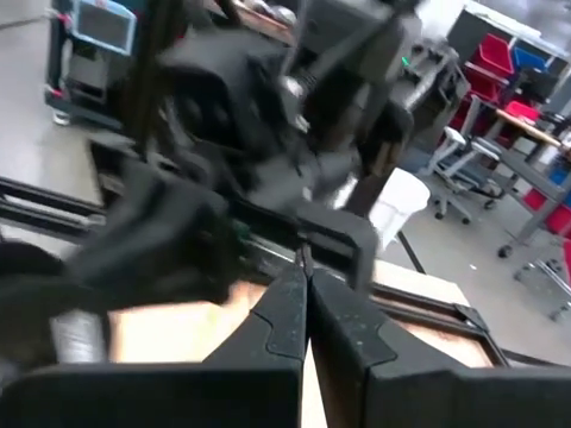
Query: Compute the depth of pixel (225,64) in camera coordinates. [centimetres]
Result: The camera is 15.9 centimetres from pixel (225,64).
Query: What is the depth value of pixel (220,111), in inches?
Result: 6.9 inches or so.
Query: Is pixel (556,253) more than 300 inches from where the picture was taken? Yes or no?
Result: No.
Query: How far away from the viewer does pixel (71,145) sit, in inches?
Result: Pixel (71,145) sits about 82.4 inches away.
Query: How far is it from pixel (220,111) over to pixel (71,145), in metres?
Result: approx 2.268 metres
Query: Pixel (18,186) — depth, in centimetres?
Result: Roughly 60.2 centimetres from the viewpoint.
